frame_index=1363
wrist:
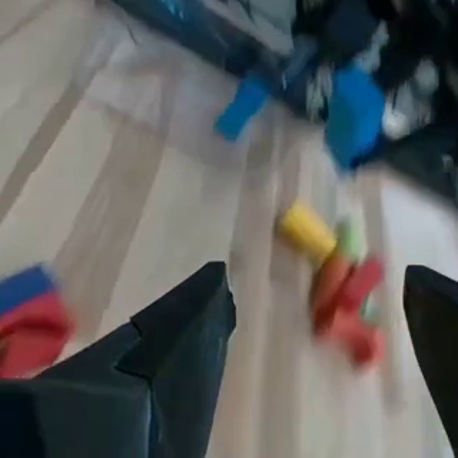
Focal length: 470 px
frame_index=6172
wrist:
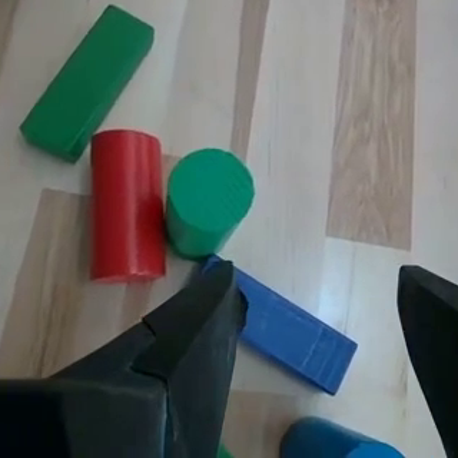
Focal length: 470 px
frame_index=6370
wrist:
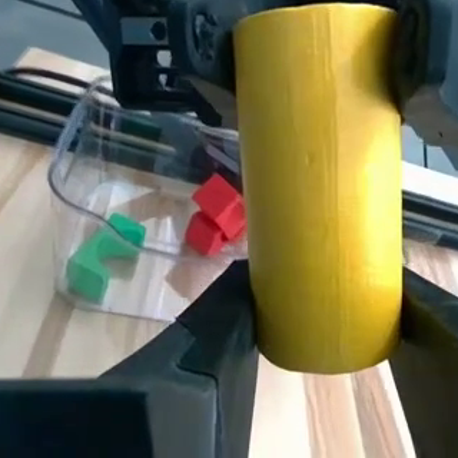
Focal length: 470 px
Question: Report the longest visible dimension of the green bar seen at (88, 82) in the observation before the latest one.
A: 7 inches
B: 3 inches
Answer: B

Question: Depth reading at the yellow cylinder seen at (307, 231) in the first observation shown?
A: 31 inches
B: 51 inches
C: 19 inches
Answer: C

